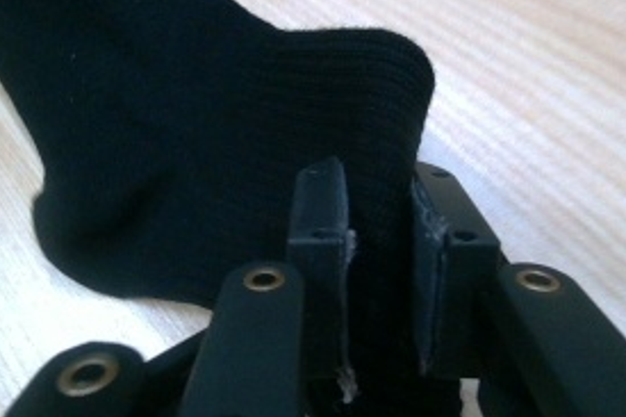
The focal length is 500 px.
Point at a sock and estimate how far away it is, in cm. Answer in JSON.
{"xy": [180, 101], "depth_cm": 14.2}
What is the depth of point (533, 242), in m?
0.133
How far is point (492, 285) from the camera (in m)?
0.072
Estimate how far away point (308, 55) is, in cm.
12.2
